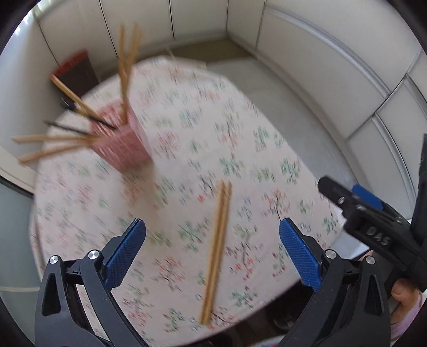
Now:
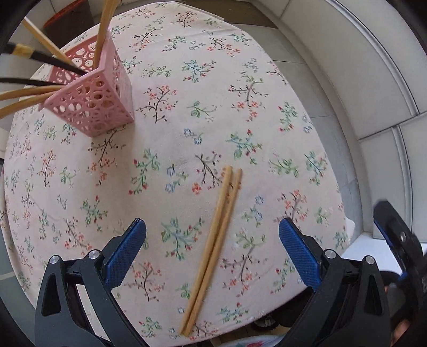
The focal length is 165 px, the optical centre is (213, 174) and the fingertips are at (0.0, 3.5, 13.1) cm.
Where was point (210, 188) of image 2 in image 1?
[210, 197]
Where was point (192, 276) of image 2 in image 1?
[205, 264]
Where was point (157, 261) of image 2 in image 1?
[178, 255]
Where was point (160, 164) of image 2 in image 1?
[174, 186]
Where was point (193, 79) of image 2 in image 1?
[188, 124]
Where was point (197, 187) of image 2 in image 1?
[201, 197]
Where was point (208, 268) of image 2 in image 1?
[216, 257]
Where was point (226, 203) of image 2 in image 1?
[223, 206]
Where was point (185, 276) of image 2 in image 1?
[200, 265]
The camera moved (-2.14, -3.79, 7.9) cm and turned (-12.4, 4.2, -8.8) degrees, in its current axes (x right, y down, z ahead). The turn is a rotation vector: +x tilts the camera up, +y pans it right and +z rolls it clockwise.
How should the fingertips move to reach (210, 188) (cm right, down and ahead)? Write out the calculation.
In image 1: (210, 197)
Lens distortion: small
Without the rotation = (210, 197) rotated by (12.4, -4.2, 8.8) degrees = (197, 160)
Parallax in y = 160 - 188 = -28 px
Pixels from centre = 160 - 174 = -14 px
Depth = (focal length · move down - pixels from centre · move ahead) / parallax = (165 · (-3.79) - (-14) · 7.9) / (-28) = (-625.35 - (-110.6)) / (-28) = -514.75 / (-28) = 18.4 cm
Right of the camera = (x - centre x) · depth / focal length = (210 - 213) · 18.4 / 165 = -0.3 cm
Down from the camera = (y - centre y) · depth / focal length = (188 - 174) · 18.4 / 165 = 1.6 cm
From the fingertips = (right, down, depth) - fingertips = (-0.3, 1.6, 18.4) - (0.0, 3.5, 13.1) = (-0.3, -1.9, 5.3) cm
Would closing now pinch that exact spot? no
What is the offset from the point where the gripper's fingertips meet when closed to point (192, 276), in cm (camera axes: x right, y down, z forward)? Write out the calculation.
In image 1: (205, 264)
Lens distortion: too large to triangulate
Depth ≈ 16.3 cm
Right of the camera ≈ -2.4 cm
Down from the camera ≈ 11.7 cm
From the fingertips = (right, down, depth) - fingertips = (-2.4, 11.7, 16.3) - (0.0, 3.5, 13.1) = (-2.4, 8.2, 3.2) cm
Would closing now pinch that exact spot? no
